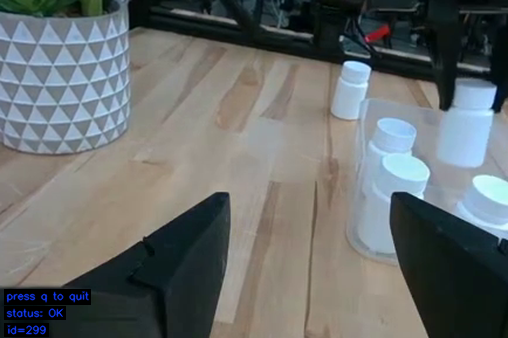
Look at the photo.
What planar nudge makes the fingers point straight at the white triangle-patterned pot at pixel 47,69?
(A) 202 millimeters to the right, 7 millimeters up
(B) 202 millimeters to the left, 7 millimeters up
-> (B) 202 millimeters to the left, 7 millimeters up
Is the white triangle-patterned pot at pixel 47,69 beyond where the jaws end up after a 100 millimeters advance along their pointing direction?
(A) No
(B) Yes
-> (B) Yes
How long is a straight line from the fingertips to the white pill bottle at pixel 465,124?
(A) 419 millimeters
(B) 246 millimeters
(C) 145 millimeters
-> (B) 246 millimeters
